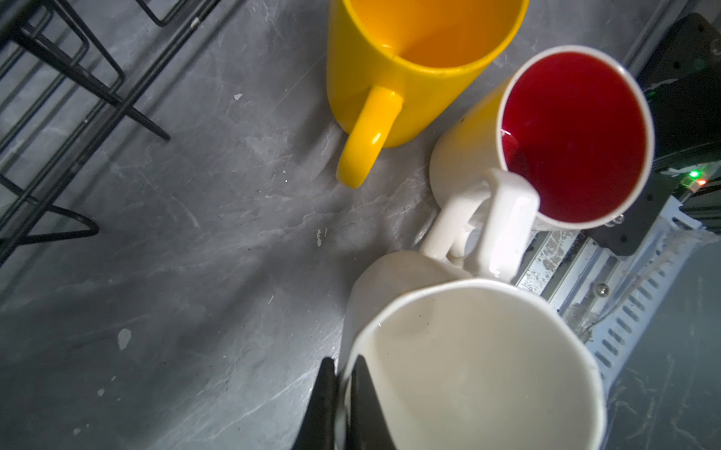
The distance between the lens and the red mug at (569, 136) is 6.1 in.
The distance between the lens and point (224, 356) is 7.0 in.
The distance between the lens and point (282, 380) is 7.2 in.
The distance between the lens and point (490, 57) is 3.9 in.
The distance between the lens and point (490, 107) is 4.9 in.
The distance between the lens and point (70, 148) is 6.7 in.
